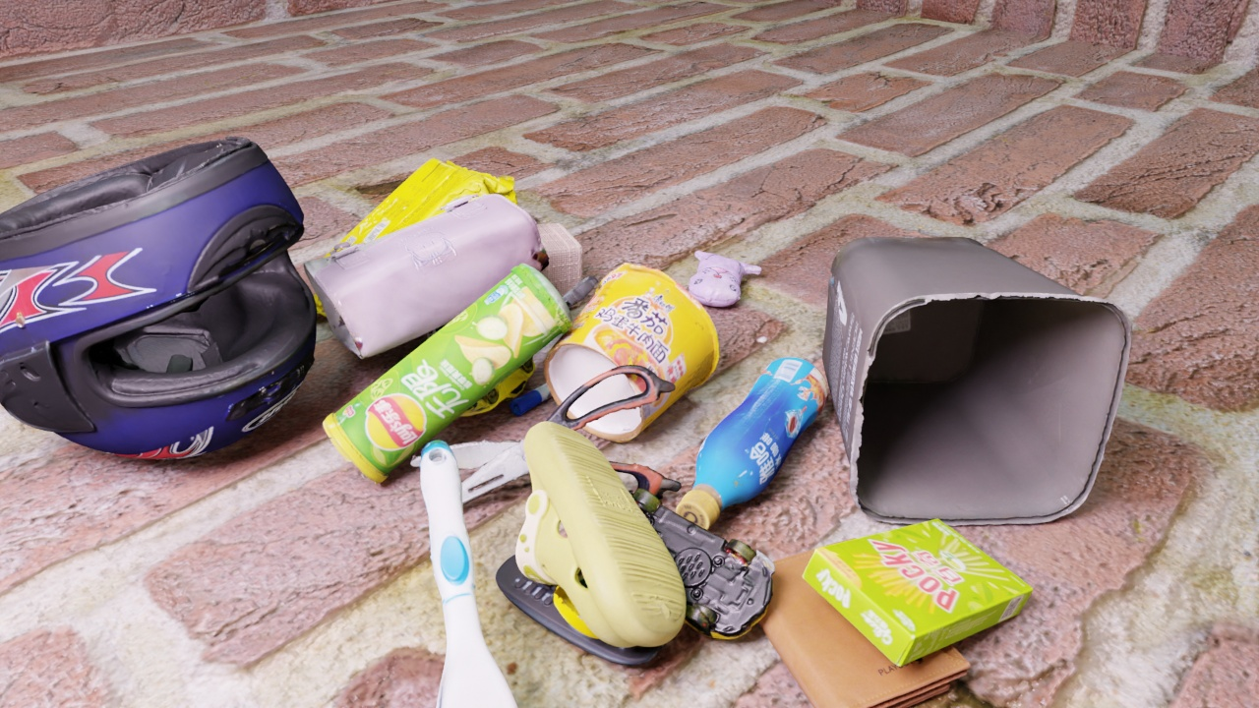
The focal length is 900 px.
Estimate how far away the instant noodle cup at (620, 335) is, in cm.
82.3
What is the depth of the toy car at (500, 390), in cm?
85.8
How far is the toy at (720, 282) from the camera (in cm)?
105.5
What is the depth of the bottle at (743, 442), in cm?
76.3
